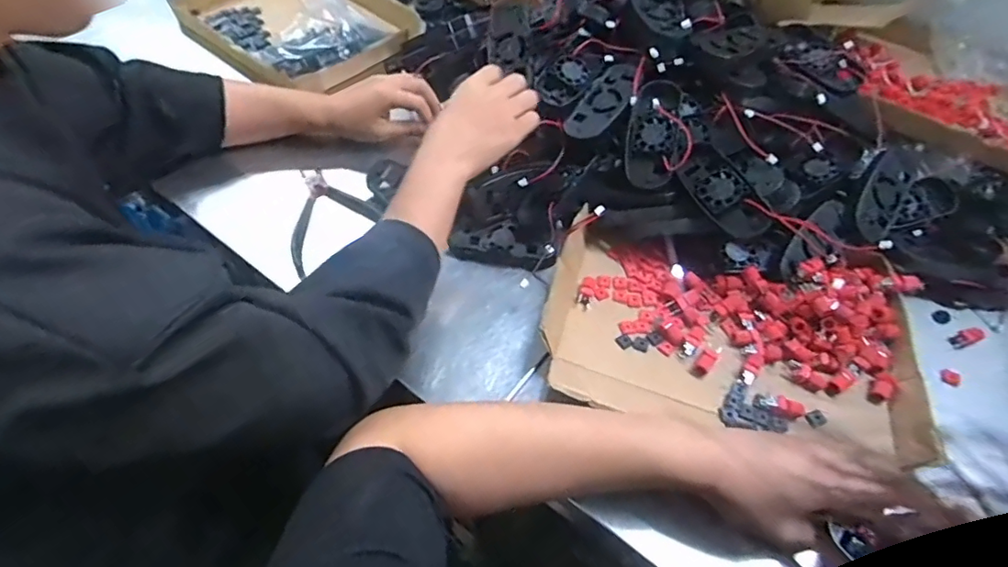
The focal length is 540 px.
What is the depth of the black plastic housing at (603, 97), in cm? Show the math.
Edge pixels: (632, 64), (575, 139)
True size ≈ 10.1 cm
Size in the image = √((632 - 575)² + (139 - 64)²) = 94 px
Distance from the camera = focal length · true size / size in the image = 540 · 10.1 / 94 = 58.0 cm
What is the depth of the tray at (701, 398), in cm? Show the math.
Edge pixels: (542, 311), (929, 398)
True size ≈ 37.3 cm
Size in the image = √((929 - 542)² + (398 - 311)²) = 397 px
Distance from the camera = focal length · true size / size in the image = 540 · 37.3 / 397 = 50.7 cm
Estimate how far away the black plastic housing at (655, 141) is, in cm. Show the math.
Edge pixels: (667, 80), (648, 190)
True size ≈ 11.4 cm
Size in the image = √((667 - 648)² + (190 - 80)²) = 112 px
Distance from the camera = focal length · true size / size in the image = 540 · 11.4 / 112 = 55.0 cm
